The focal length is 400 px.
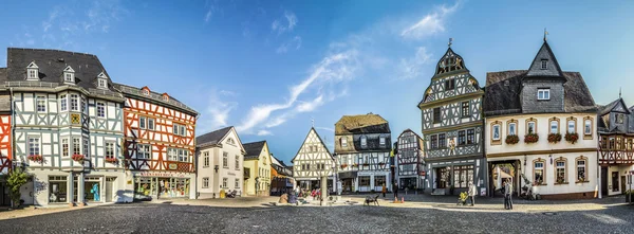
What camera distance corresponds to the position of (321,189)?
1125 inches

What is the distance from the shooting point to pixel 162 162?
35.8m

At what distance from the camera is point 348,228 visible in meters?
15.2

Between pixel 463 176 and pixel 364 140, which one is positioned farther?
pixel 364 140

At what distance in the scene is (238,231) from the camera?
14.4m

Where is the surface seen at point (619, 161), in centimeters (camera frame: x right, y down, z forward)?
(2492, 365, 3256)

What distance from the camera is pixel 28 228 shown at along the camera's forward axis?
1587 centimetres

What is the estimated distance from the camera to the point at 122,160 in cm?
3192

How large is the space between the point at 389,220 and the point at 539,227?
228 inches

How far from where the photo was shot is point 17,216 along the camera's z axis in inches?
849

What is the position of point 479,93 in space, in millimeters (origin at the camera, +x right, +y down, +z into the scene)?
(13901, -1992, 33906)

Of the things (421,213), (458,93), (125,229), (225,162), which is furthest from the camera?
(225,162)

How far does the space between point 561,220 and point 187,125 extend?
3285 centimetres

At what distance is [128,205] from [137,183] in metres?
6.77

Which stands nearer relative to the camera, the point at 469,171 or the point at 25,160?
the point at 25,160

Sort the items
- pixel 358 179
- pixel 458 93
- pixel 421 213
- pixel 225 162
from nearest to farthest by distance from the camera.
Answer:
pixel 421 213 < pixel 458 93 < pixel 225 162 < pixel 358 179

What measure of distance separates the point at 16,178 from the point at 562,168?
39.4 meters

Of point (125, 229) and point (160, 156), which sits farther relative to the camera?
point (160, 156)

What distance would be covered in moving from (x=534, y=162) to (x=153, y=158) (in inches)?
1262

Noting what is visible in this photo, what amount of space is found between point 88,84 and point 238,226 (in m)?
22.4

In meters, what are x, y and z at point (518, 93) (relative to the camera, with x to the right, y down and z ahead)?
(17.09, -1.97, 33.59)

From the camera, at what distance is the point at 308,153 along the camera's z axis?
57812mm

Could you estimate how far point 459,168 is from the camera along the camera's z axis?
35719 millimetres
